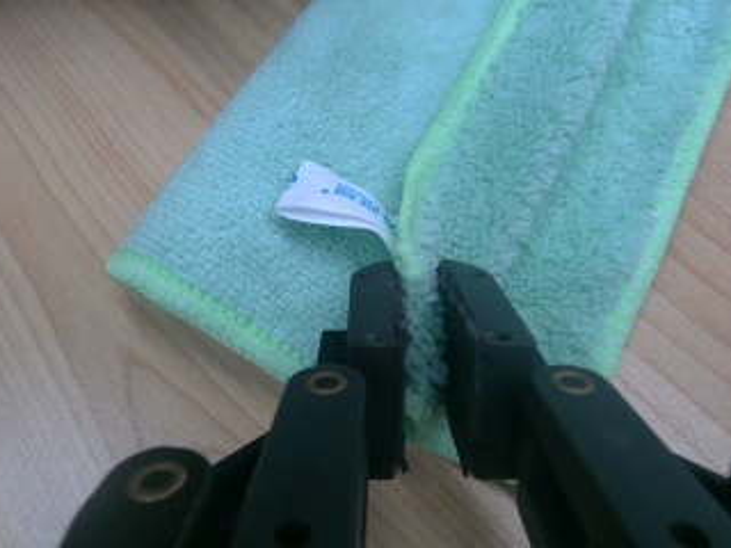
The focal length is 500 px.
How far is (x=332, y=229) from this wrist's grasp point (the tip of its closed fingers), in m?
0.03

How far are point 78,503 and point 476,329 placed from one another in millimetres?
101

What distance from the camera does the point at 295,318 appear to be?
0.10 m

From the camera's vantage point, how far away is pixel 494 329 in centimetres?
7.6

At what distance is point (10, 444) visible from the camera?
0.394 feet

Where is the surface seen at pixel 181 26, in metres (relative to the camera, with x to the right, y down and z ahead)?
(-0.064, -0.086, 0.173)

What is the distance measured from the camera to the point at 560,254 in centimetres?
11.0

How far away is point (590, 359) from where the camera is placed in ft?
0.32

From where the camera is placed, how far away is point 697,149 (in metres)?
0.13

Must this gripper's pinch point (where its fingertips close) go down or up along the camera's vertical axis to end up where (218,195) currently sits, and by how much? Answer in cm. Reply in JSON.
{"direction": "up", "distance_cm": 2.6}

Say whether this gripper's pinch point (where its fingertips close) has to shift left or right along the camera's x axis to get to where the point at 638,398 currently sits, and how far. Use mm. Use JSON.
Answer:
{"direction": "right", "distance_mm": 53}

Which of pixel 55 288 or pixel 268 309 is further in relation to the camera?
pixel 55 288

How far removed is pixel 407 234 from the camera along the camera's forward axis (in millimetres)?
109

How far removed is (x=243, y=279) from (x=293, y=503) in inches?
2.62

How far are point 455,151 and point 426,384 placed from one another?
0.06m

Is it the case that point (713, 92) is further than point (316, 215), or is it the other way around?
point (713, 92)

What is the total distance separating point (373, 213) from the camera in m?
0.11

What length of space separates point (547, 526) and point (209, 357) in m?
0.09

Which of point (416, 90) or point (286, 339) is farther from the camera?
point (416, 90)

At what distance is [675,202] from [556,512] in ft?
0.30

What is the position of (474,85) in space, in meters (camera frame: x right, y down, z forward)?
(0.029, -0.051, 0.132)

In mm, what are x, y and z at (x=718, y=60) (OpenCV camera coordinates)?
(101, -61, 139)

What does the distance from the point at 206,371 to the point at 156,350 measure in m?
0.01

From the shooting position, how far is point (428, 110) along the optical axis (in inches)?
5.24

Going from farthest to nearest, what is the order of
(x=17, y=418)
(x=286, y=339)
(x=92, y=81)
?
(x=92, y=81), (x=17, y=418), (x=286, y=339)

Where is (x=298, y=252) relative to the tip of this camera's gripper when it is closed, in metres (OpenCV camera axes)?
(-0.026, -0.011, 0.001)

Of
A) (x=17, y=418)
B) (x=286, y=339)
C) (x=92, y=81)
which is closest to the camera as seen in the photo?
(x=286, y=339)
